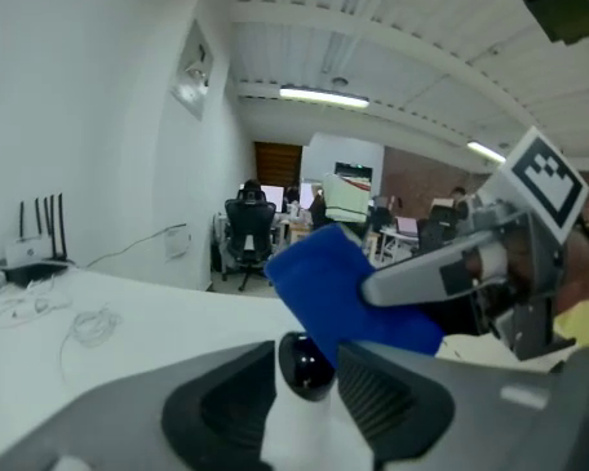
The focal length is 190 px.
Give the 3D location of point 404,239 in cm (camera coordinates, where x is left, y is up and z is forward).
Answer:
(-132.2, -3.6, 214.0)

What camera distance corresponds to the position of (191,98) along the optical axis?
3.528 ft

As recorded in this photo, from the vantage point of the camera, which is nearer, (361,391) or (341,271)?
(361,391)

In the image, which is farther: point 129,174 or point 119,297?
point 129,174

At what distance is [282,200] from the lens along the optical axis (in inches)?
100.28

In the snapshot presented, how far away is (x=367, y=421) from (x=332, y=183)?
1359 mm

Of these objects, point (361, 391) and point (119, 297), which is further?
point (119, 297)

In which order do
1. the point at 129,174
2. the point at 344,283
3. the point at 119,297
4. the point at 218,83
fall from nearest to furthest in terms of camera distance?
the point at 344,283, the point at 119,297, the point at 129,174, the point at 218,83

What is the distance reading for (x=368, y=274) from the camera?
13.9cm

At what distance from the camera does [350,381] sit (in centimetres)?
8.9

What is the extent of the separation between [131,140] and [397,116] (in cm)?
369.0

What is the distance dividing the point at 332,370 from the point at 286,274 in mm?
89

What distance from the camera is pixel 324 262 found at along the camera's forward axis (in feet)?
0.456

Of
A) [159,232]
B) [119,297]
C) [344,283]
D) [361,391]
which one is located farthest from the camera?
[159,232]

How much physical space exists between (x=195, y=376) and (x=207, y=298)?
387 mm

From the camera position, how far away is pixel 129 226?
0.868 m

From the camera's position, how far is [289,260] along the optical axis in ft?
0.468

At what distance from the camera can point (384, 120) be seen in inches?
121.31

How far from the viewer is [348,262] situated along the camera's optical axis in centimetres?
14.0

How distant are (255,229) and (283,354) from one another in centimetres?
180.7

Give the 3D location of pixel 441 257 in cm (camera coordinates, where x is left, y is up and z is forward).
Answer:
(-9.1, -1.3, 10.3)

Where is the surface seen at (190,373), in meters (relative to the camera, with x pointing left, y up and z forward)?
(0.043, -0.056, 0.063)

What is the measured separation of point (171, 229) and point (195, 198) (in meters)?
0.414
